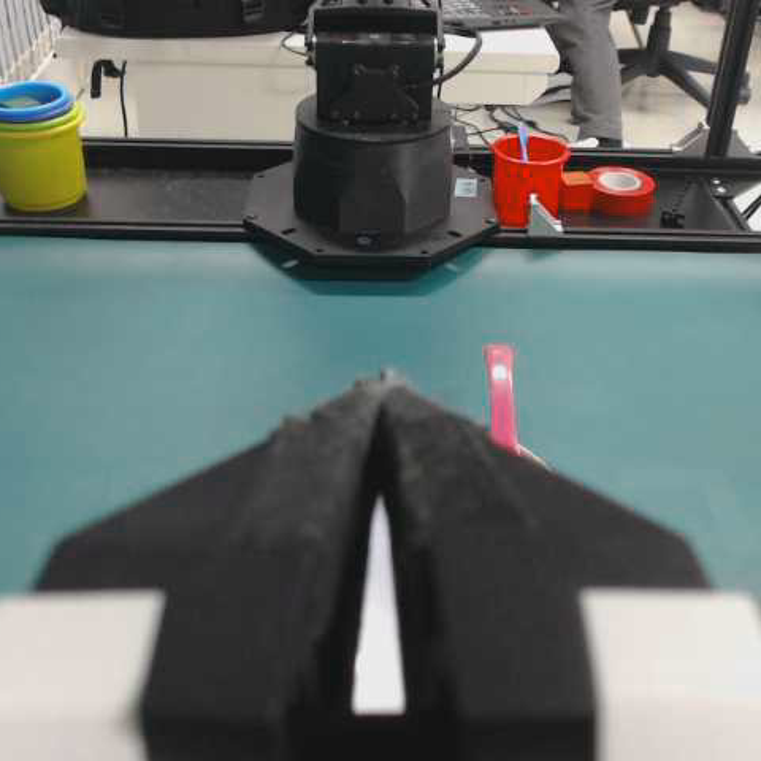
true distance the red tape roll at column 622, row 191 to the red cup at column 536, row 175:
7.9 centimeters
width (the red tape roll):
4.9 centimeters
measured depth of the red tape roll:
80.9 centimeters
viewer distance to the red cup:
78.1 centimeters
